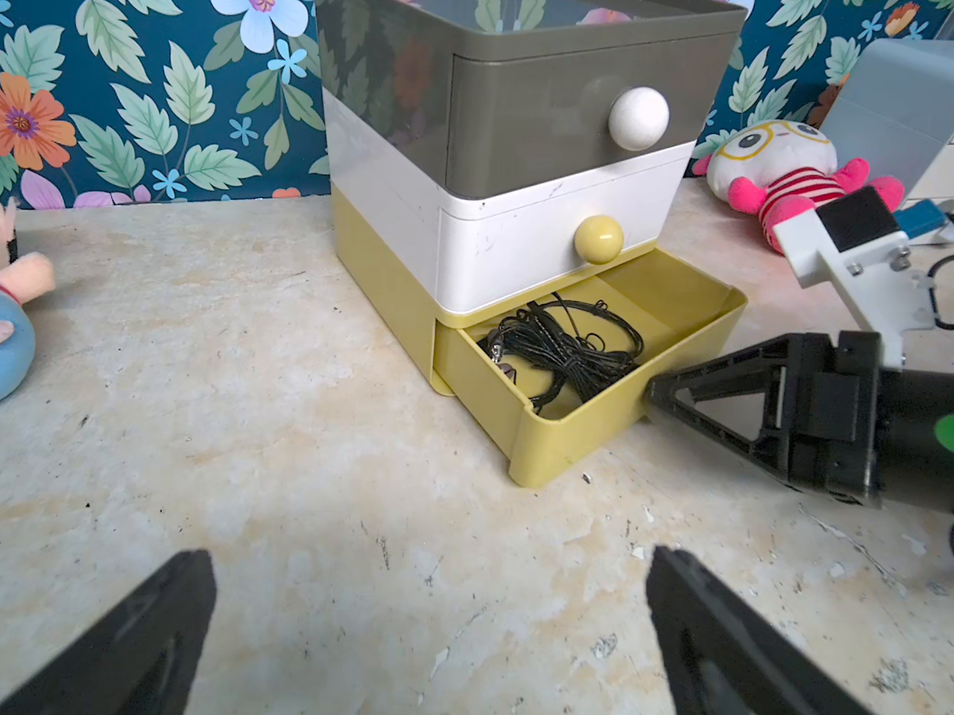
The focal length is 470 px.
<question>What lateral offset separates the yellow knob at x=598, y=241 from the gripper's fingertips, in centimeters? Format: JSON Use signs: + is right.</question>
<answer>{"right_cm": 9.5}</answer>
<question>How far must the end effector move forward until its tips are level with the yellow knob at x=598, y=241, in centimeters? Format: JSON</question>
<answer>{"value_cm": 20.3}</answer>
